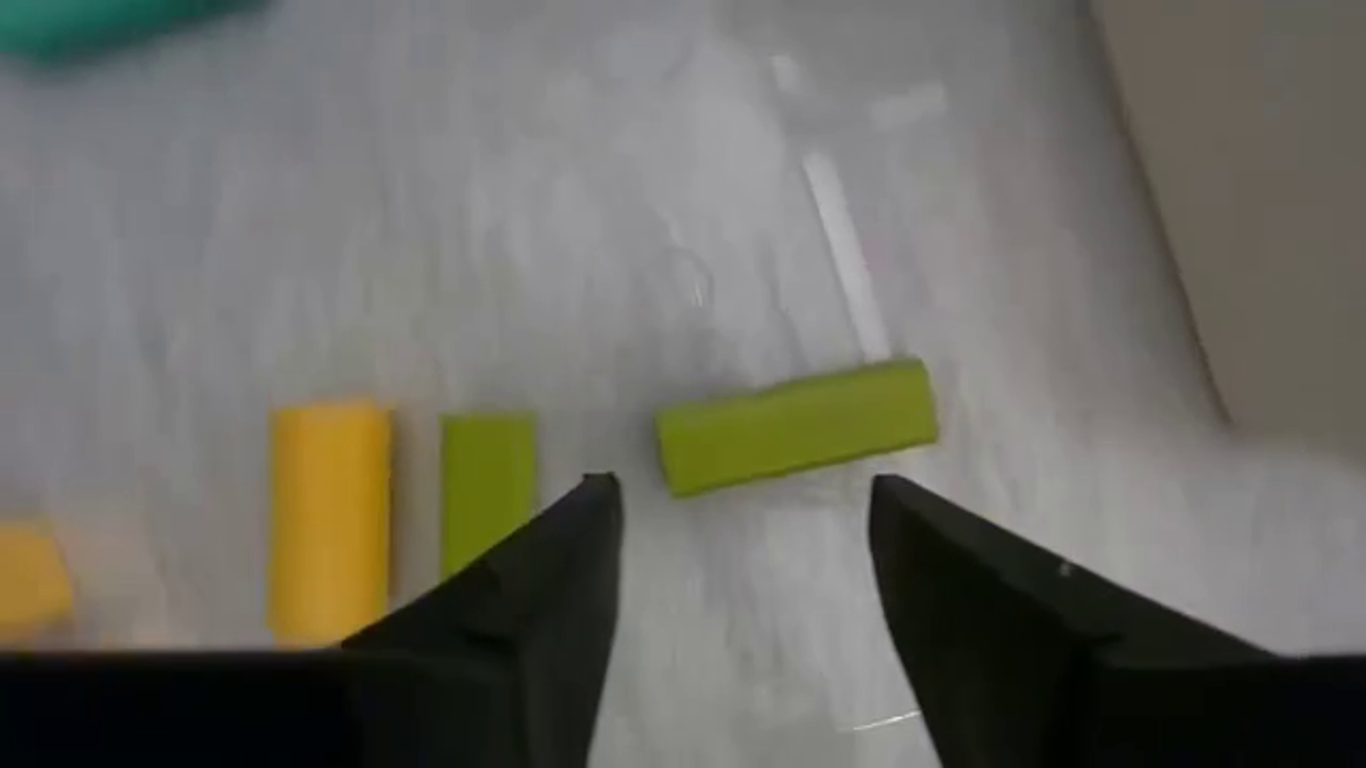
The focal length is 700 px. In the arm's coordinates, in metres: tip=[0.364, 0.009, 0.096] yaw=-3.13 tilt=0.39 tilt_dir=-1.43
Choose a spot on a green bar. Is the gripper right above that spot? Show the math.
Green bar: at (795, 427)
Going straight down, the gripper lands at: (733, 458)
Gap right in the picture ≈ 0.017 m
Gap up in the picture ≈ 0.009 m
Picture right, in the arm's axes = (cos(yaw), sin(yaw)) = (cos(-3.13), sin(-3.13)) = (-1.000, -0.012)
Picture up, in the arm's axes = (-sin(yaw), cos(yaw)) = (0.012, -1.000)
Move = gap right · picture right + gap up · picture up = 0.017 · (-1.000, -0.012) + 0.009 · (0.012, -1.000) = (-0.017, -0.009) m
New position = tip + move = (0.364, 0.009) + (-0.017, -0.009) = (0.347, 0.000) m
Distance to move = √((-0.017)² + (-0.009)²) = 0.019 m
Lined up (within 0.02 m)? 0.019 < 0.02, so yes
